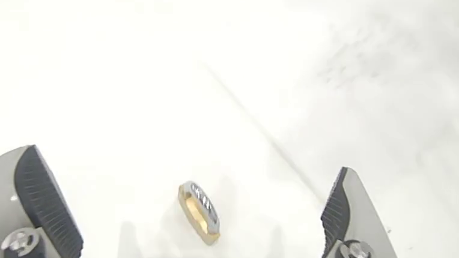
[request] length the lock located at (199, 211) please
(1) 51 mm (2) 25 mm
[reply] (1)
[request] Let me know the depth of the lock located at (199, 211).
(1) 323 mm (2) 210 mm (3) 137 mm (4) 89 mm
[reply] (2)
